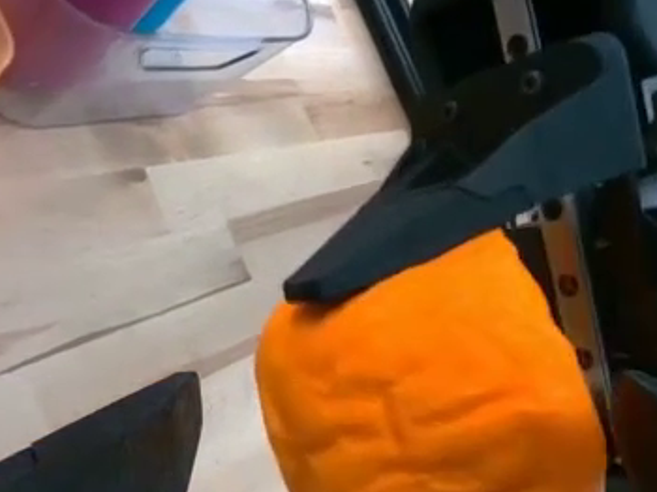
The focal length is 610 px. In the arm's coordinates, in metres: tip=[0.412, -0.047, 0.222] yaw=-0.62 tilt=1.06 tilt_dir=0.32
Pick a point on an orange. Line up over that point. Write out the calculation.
Orange: pixel (428, 412)
Going straight down, the gripper lands at: (412, 393)
Error right in the picture ≈ -0.007 m (as if seen from straight overhead; perspective puts the point's pixel right of the landing spot)
Error up in the picture ≈ -0.006 m
Picture right, in the arm's axes = (cos(yaw), sin(yaw)) = (cos(-0.62), sin(-0.62)) = (0.814, -0.581)
Picture up, in the arm's axes = (-sin(yaw), cos(yaw)) = (0.581, 0.814)
Move = error right · picture right + error up · picture up = -0.007 · (0.814, -0.581) + (-0.006) · (0.581, 0.814) = (-0.009, -0.001) m
Goal = tip + move = (0.412, -0.047) + (-0.009, -0.001) = (0.403, -0.048) m
Distance to move = √((-0.009)² + (-0.001)²) = 0.009 m
Lined up to begin with (within 0.02 m)? 0.009 < 0.02, so yes
